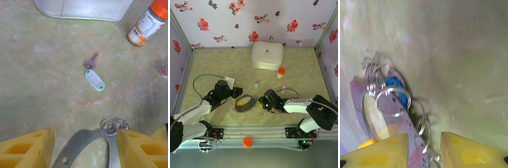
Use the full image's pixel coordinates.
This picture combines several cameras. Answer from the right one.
TCP to the blue tag seen at x=396, y=86 along tool axis ... 3.2 centimetres.
the blue tag seen at x=396, y=86 left/right from fingers ... 1.9 centimetres left.
